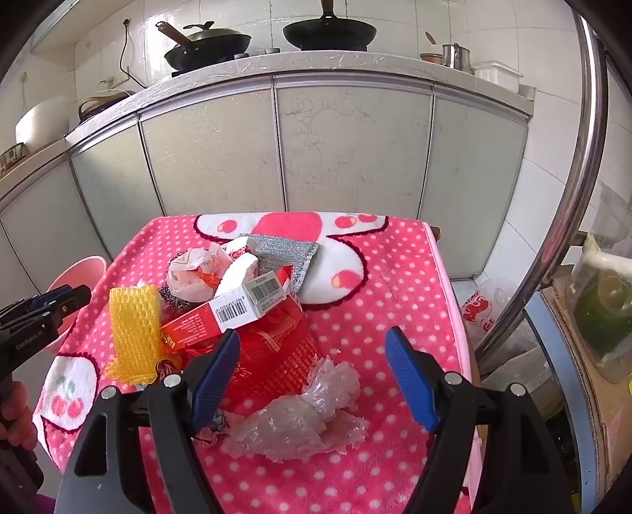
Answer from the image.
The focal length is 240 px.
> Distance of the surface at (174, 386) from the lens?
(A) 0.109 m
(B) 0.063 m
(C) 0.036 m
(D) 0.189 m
(B)
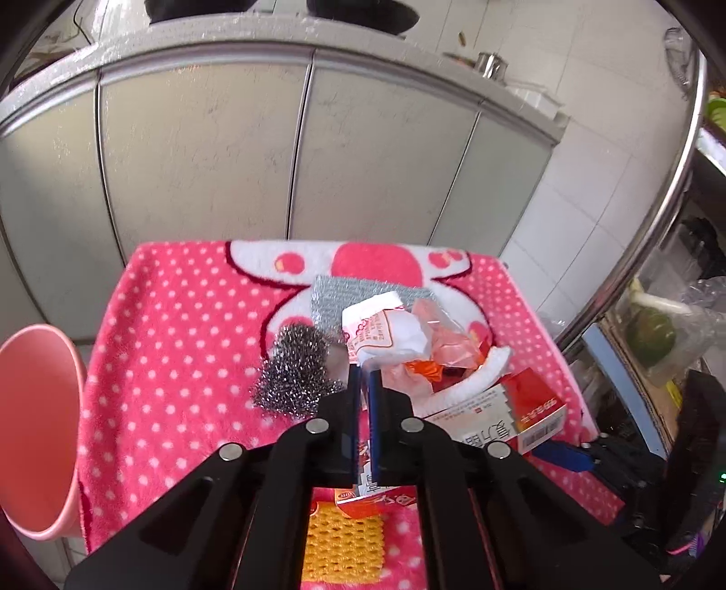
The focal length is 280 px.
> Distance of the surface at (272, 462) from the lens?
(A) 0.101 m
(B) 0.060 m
(B)
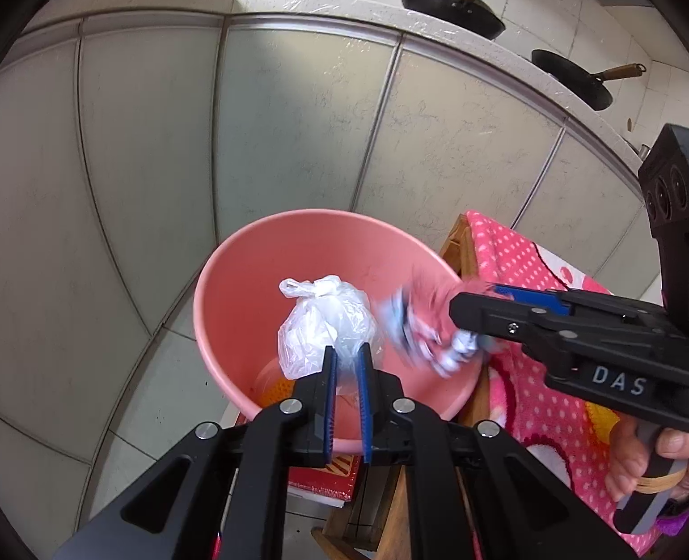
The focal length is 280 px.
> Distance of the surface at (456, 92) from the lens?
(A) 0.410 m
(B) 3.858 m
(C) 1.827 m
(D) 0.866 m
(A)
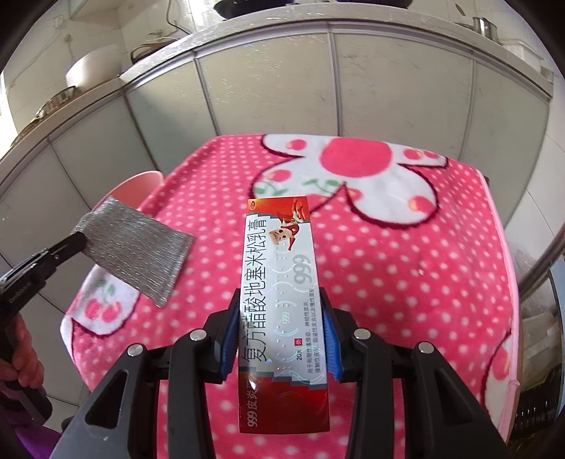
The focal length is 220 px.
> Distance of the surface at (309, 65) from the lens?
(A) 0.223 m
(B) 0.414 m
(B)
